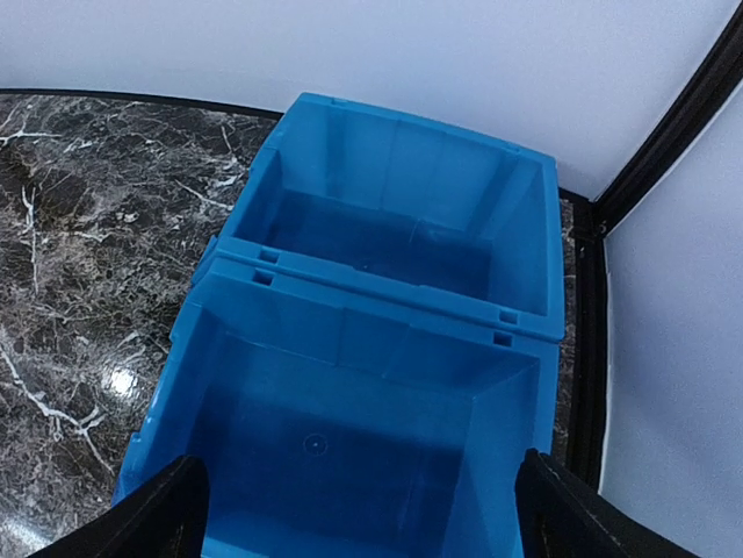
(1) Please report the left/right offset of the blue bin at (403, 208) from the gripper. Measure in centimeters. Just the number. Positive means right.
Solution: 4
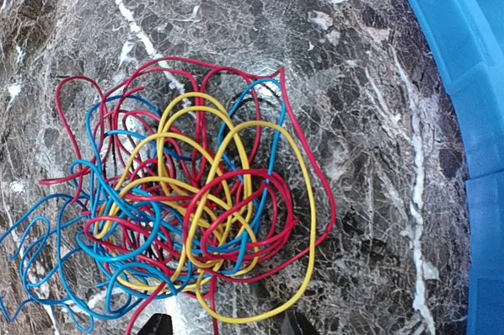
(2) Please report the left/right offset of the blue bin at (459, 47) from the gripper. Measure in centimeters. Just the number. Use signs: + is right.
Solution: 10
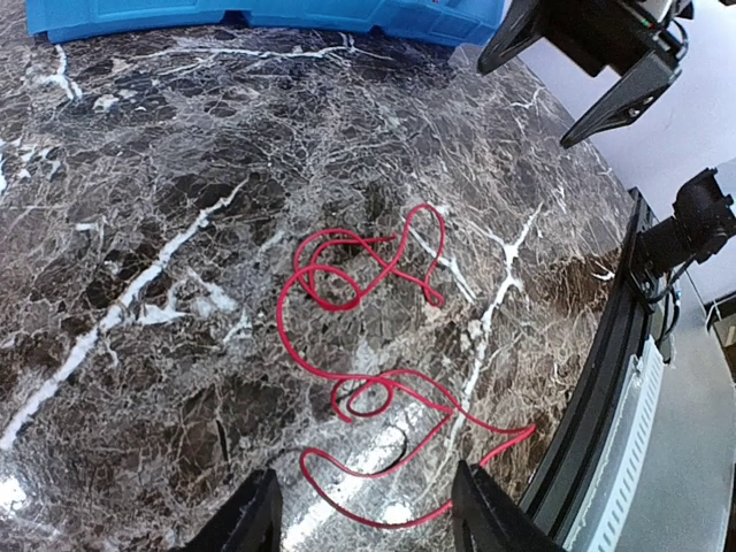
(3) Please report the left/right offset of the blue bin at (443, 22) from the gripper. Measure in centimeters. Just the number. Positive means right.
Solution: 8
